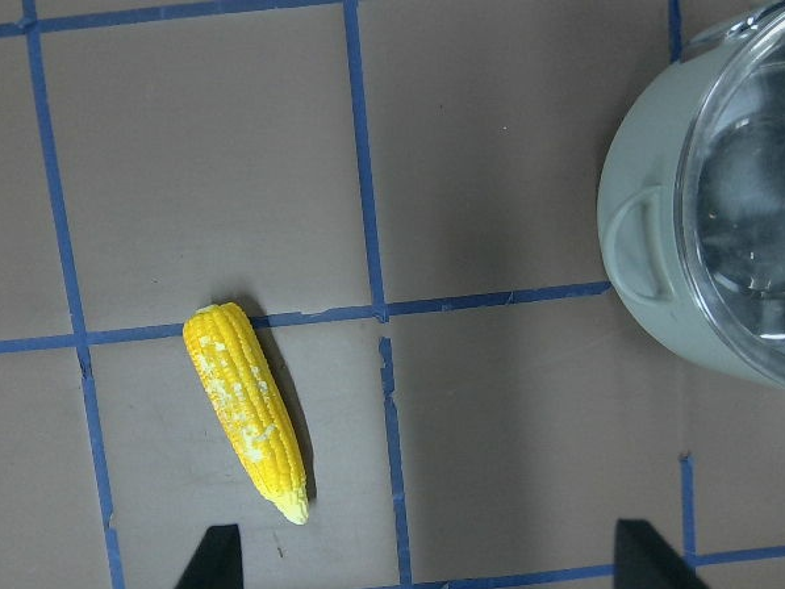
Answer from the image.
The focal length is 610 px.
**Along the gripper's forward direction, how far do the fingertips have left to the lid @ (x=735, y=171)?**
0.288 m.

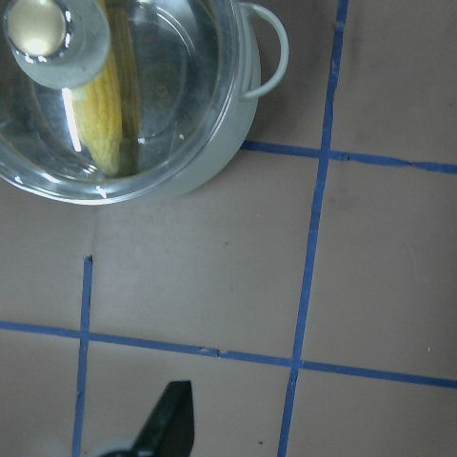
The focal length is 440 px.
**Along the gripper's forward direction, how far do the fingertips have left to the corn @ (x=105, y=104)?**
0.246 m.

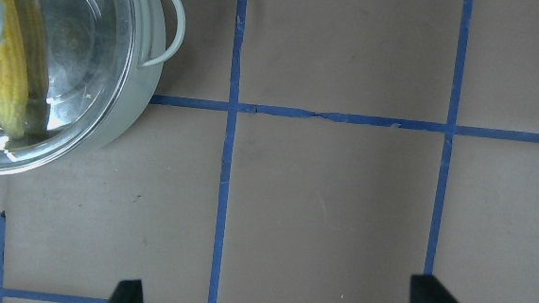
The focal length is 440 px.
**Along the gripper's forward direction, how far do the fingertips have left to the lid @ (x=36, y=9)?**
0.275 m.

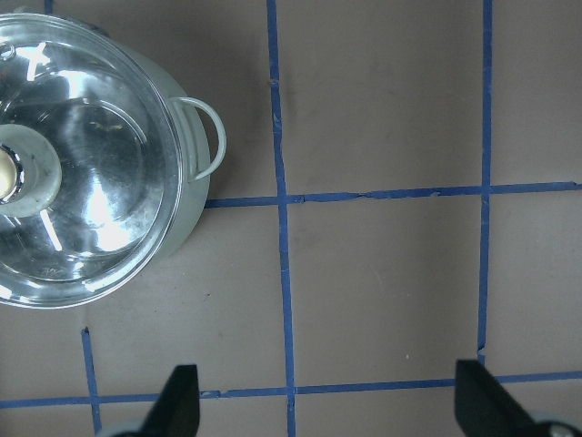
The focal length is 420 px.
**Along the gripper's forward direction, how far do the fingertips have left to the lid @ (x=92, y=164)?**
0.287 m.

